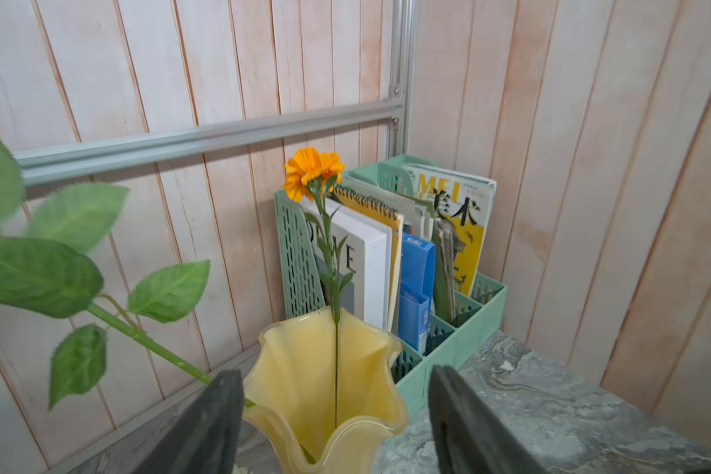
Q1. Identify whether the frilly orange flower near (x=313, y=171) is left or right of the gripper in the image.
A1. left

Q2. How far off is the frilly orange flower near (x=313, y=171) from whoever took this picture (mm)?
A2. ~287 mm

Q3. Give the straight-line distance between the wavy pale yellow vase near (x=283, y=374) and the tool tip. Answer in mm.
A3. ~240 mm

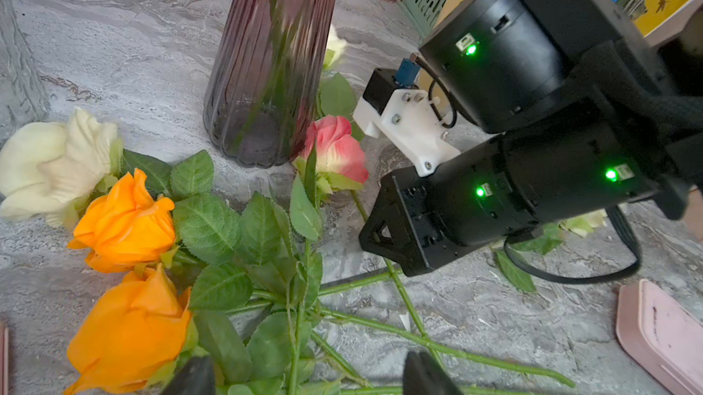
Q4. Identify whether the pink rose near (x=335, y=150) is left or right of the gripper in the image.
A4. right

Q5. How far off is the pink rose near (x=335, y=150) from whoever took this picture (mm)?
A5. ~292 mm

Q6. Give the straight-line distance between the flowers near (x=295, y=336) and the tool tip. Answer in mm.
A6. ~132 mm

